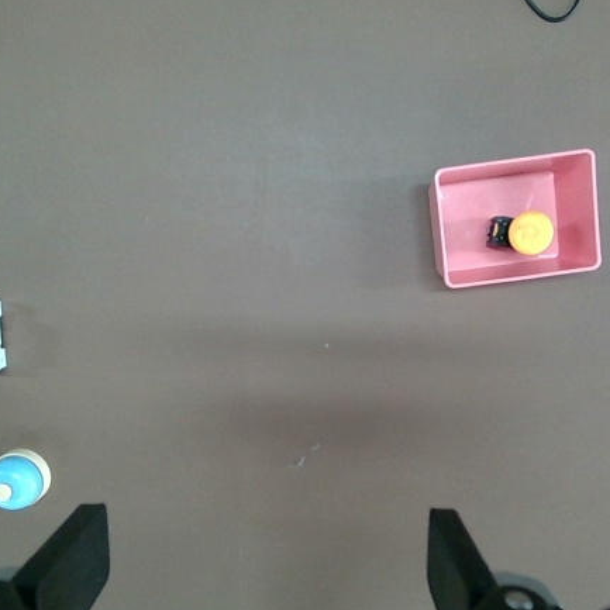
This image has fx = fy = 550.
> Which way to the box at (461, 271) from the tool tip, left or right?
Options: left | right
right
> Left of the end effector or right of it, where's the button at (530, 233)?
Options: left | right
right
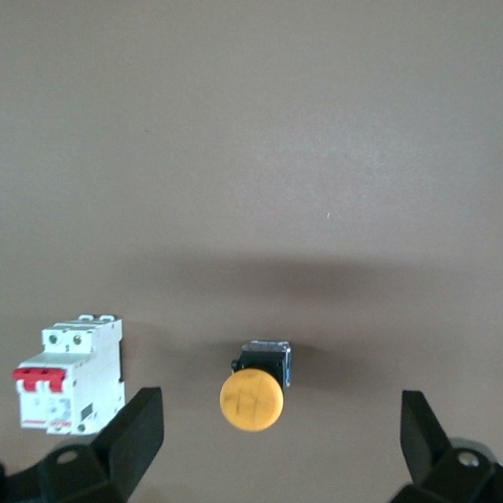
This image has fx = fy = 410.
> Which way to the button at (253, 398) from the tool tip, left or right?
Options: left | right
left
